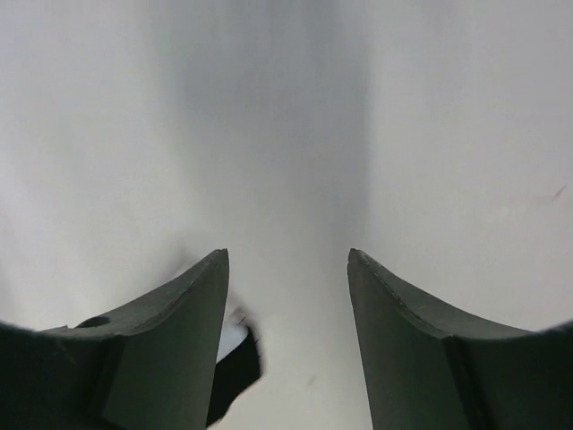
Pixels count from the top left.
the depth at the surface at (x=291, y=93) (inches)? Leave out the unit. 8.3
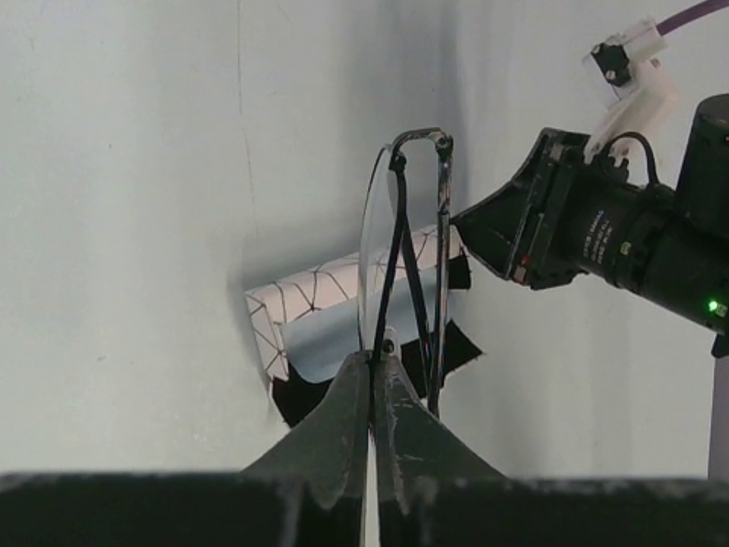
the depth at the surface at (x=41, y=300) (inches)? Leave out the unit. 11.6
